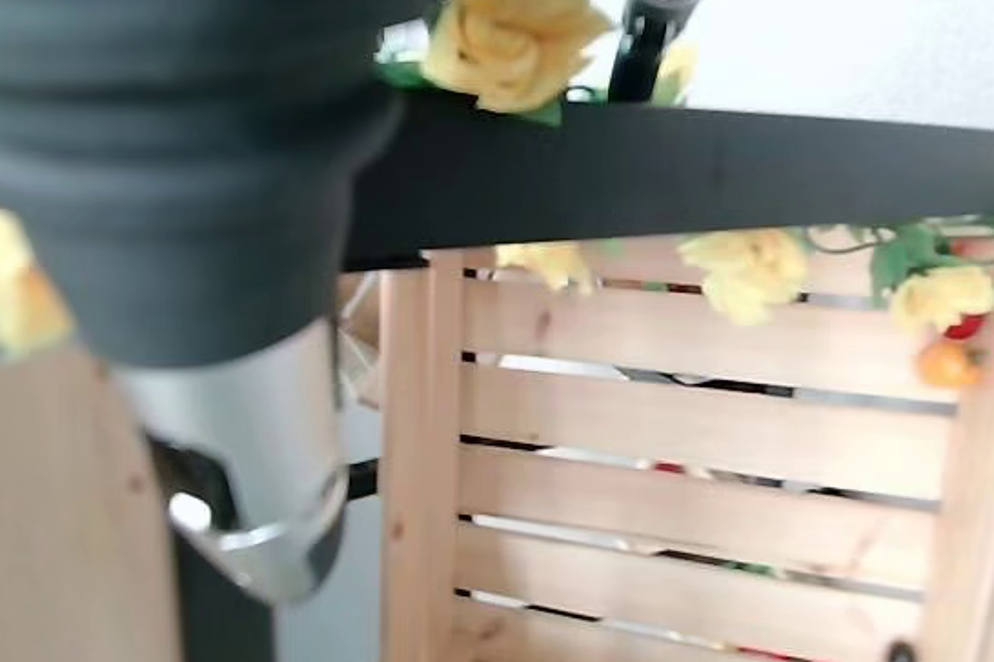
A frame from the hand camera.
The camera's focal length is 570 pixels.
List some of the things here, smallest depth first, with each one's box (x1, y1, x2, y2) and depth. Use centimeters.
1. red artificial fruit: [943, 315, 987, 340], 37.6 cm
2. orange artificial fruit: [916, 340, 983, 389], 38.2 cm

